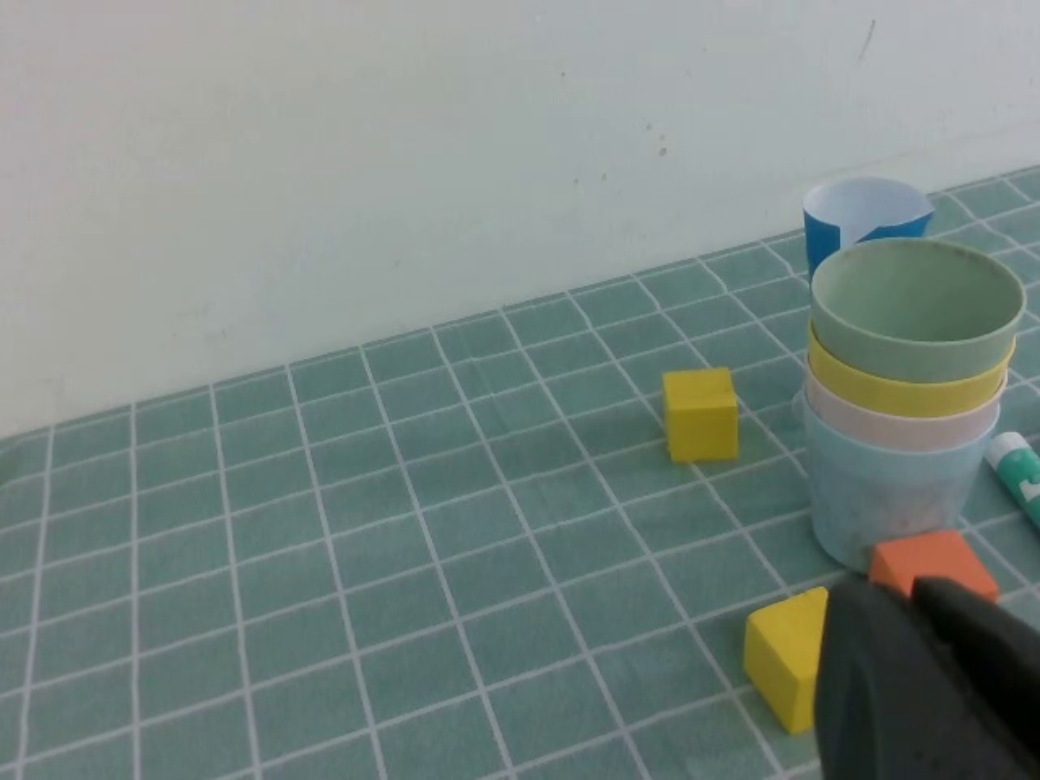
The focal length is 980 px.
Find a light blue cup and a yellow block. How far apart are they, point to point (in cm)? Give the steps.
Light blue cup: at (847, 212), depth ≈ 50.3 cm
Yellow block: at (699, 397), depth ≈ 52.3 cm
Difference across the image ≈ 11.7 cm
Depth difference = 52.3 - 50.3 = 2.0 cm
Straight-line distance = √(difference across the image² + depth difference²) = √(11.7² + 2.0²) = 11.9 cm
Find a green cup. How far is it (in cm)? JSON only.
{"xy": [912, 309], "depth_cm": 42.9}
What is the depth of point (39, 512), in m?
0.560
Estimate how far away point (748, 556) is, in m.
0.478
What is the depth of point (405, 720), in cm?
42.2
